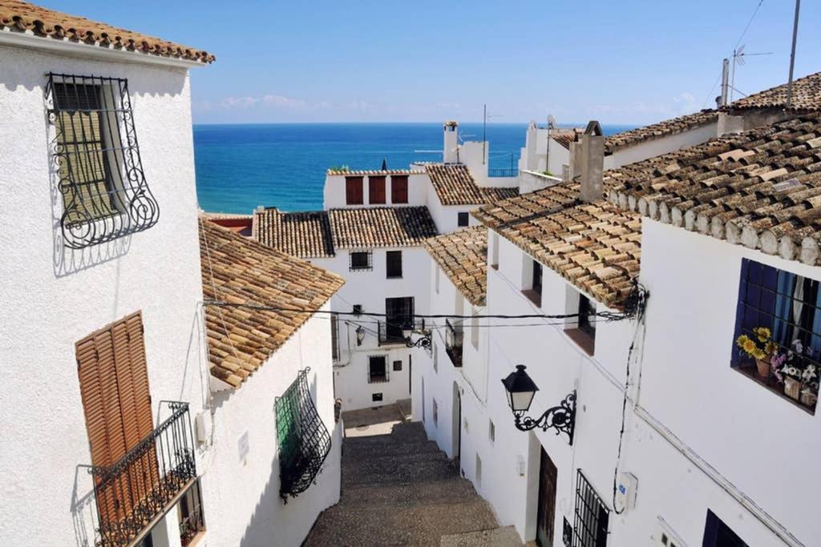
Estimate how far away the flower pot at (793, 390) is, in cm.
476.6
